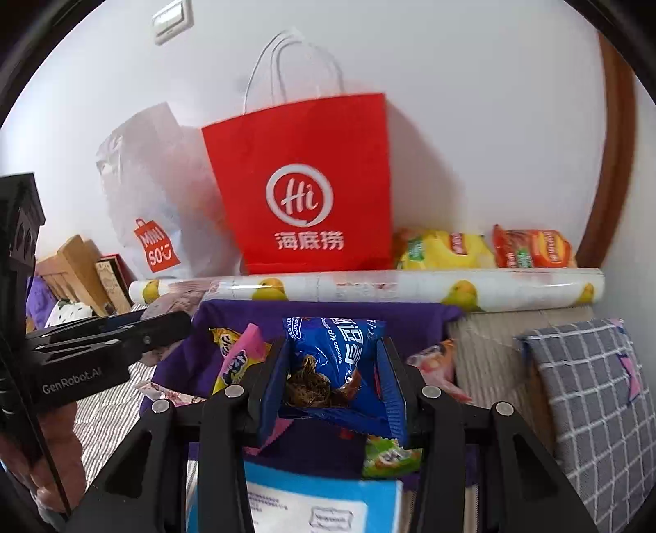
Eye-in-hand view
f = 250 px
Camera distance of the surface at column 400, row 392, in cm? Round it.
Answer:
Approx. 8 centimeters.
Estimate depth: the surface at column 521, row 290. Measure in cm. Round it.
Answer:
Approx. 27 centimeters.
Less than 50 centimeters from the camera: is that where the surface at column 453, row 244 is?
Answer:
Yes.
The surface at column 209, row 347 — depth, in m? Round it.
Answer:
Approx. 0.31 meters.
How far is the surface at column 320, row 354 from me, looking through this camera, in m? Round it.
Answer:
Approx. 0.11 meters.
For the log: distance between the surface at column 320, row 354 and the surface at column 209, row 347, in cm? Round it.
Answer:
Approx. 26 centimeters.
